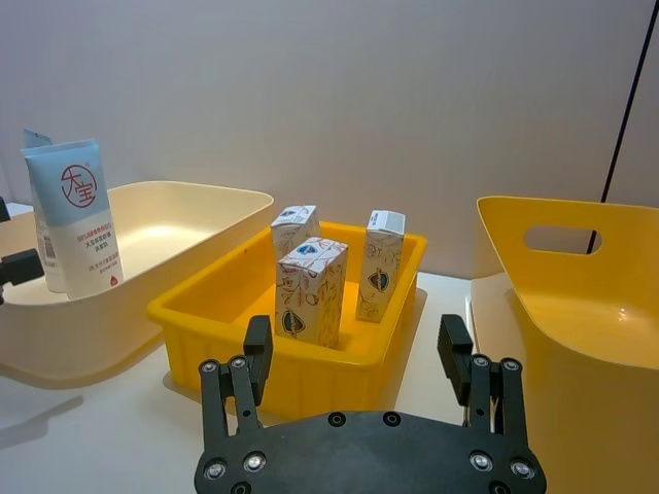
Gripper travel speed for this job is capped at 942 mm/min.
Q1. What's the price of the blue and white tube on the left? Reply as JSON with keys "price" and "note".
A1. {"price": null, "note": "can't tell the price from the photo"}

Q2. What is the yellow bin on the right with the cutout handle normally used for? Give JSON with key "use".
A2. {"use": "storing and carrying items"}

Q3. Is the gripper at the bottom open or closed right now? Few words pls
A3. Open, jaws apart

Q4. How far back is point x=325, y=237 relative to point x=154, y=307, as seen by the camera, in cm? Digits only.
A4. 18.5

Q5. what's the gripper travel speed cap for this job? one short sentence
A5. The gripper travel speed is capped at 942 mm/min.

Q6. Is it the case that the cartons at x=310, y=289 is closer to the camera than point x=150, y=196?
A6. Yes

